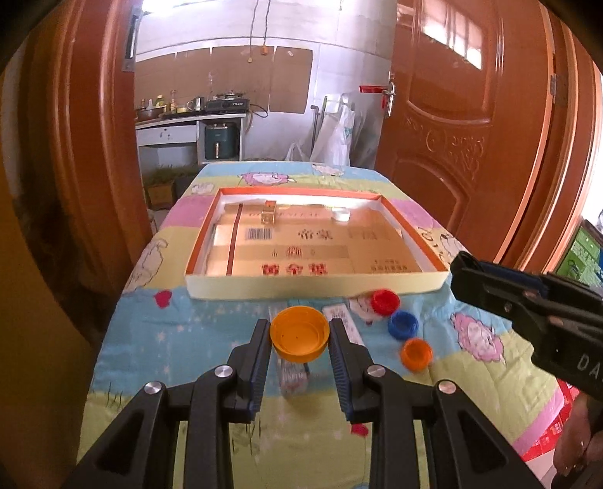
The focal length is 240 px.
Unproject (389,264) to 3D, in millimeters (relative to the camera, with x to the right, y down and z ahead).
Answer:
(117, 26, 303)

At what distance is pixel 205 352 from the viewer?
0.175 meters

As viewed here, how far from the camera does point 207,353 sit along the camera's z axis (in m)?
0.174

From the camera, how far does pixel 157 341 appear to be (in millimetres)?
174

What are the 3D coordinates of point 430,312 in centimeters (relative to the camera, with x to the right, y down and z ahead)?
(14.8, 7.5, 23.7)

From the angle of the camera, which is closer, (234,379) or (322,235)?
(234,379)

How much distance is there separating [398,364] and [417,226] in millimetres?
316

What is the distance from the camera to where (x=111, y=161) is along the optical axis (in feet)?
0.630

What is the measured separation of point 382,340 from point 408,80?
3.622ft

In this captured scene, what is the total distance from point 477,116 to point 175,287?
0.866 meters

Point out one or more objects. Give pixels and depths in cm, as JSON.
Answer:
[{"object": "quilt", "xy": [210, 334], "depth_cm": 19.1}, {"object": "orange cap", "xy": [299, 339], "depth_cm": 11.2}, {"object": "small box", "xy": [269, 212], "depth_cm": 34.0}]

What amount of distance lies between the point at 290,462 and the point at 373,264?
24.8 cm

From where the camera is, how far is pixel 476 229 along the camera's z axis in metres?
0.590

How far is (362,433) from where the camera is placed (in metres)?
0.131

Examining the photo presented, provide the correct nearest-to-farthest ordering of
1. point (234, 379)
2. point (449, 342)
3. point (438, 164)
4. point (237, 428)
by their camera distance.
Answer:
point (234, 379), point (237, 428), point (449, 342), point (438, 164)

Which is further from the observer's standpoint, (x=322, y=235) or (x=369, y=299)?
(x=322, y=235)

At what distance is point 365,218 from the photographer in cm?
39.6

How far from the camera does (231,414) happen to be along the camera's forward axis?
61 millimetres
